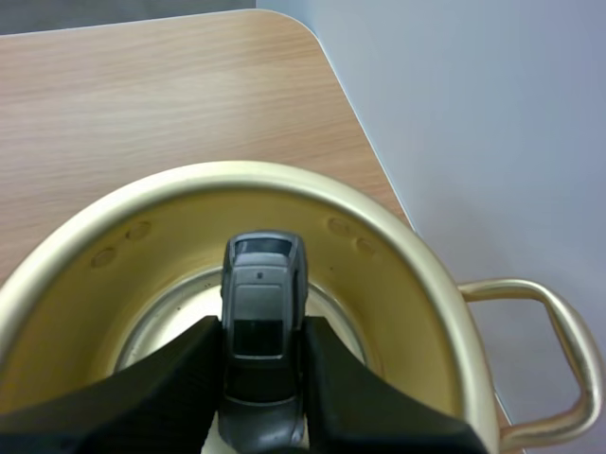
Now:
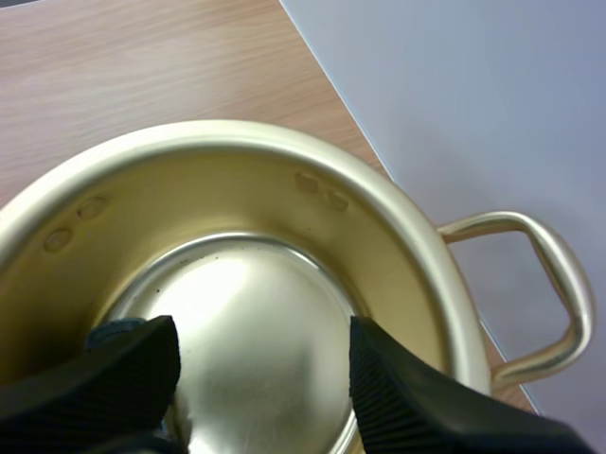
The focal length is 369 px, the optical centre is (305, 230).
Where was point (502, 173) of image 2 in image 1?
[522, 241]
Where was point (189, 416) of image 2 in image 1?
hidden
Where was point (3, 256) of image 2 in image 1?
[58, 269]
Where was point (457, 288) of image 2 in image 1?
[475, 348]
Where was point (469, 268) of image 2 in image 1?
[479, 322]
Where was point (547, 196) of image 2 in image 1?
[565, 269]
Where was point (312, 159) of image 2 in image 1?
[350, 210]
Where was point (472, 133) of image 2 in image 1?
[497, 200]
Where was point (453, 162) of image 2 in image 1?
[475, 222]
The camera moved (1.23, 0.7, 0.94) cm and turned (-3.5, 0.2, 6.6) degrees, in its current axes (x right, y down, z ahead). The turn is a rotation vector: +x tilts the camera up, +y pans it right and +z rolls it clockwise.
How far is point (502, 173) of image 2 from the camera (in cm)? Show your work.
In image 1: (522, 241)
Lens distortion: small
Corrected for the turn = (522, 241) rotated by (3.5, -0.2, -6.6) degrees = (519, 194)
Shift in y = 194 - 173 = 21 px
Pixels from centre = 194 - 230 = -36 px
Depth = (focal length × move down - pixels from centre × move ahead) / shift = (369 × 0.7 - (-36) × 0.94) / 21 = (258.3 - (-33.84)) / 21 = 292.14 / 21 = 13.9 cm
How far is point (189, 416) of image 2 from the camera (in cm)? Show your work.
In image 1: hidden, so can't triangulate
Estimated depth ≈ 16.0 cm
